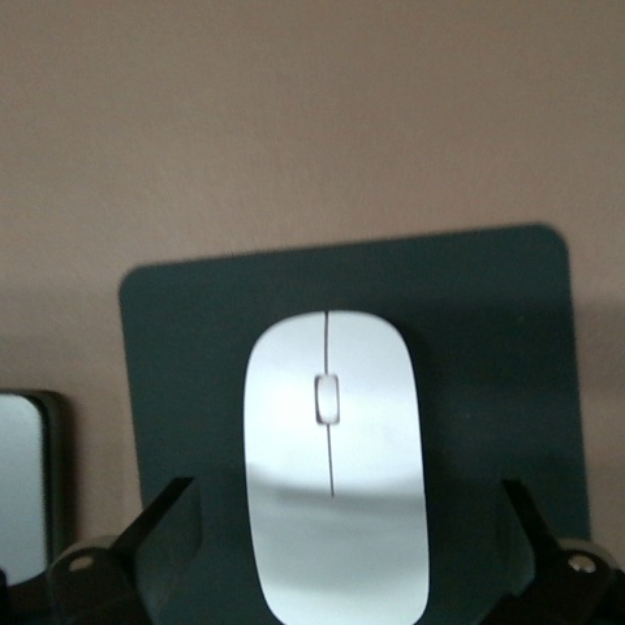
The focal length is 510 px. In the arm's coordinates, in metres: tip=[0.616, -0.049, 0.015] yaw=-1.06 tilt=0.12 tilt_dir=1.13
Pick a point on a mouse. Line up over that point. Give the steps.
Mouse: at (331, 410)
Going straight down, the gripper lands at: (348, 508)
Gap right in the image: about -0.004 m
Gap up in the image: about 0.033 m
Image right, in the arm's axes = (cos(yaw), sin(yaw)) = (cos(-1.06), sin(-1.06)) = (0.489, -0.872)
Image up, in the arm's axes = (-sin(yaw), cos(yaw)) = (0.872, 0.489)
Move = gap right * image right + gap up * image up = -0.004 * (0.489, -0.872) + 0.033 * (0.872, 0.489) = (0.027, 0.020) m
Goal = tip + move = (0.616, -0.049) + (0.027, 0.020) = (0.643, -0.029) m
Length of the move = sqrt(0.027^2 + 0.020^2) = 0.034 m
Already lined up (within 0.02 m)? 0.034 >= 0.02, so no
